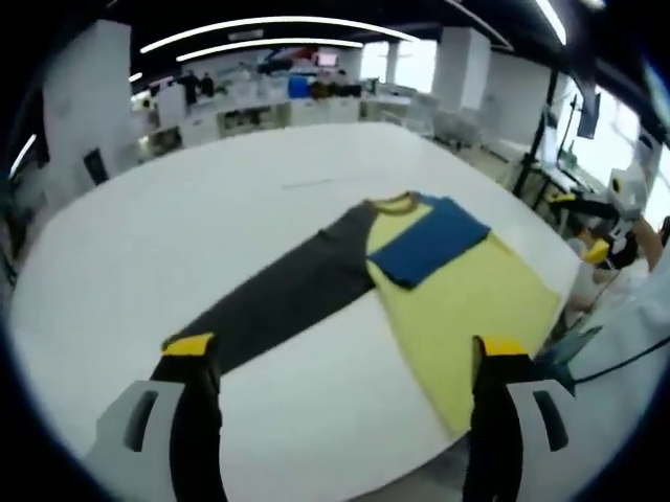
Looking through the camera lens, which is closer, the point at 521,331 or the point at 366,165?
the point at 521,331

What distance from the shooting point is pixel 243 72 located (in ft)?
12.876

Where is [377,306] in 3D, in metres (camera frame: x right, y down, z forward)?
(0.046, 0.085, 0.294)

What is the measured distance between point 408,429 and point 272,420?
147 millimetres

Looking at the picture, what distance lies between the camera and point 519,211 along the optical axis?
1.786ft

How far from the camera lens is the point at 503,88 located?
2784 millimetres

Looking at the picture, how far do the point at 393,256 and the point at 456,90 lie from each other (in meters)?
4.349

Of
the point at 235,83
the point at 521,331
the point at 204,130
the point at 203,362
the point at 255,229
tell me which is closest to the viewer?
the point at 203,362

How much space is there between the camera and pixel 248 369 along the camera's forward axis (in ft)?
0.694

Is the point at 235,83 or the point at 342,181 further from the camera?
the point at 235,83

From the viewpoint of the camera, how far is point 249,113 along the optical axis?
3582 mm

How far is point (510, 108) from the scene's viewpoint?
2.873m

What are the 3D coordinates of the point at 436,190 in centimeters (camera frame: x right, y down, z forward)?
(25.2, -14.8, 56.1)

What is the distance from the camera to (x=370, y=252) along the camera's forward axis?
1.188 feet

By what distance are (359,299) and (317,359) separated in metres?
0.103

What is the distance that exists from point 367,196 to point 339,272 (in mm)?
238

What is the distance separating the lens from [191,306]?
25.8 cm

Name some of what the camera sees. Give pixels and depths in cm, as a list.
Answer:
- white table (210, 230): 38.1 cm
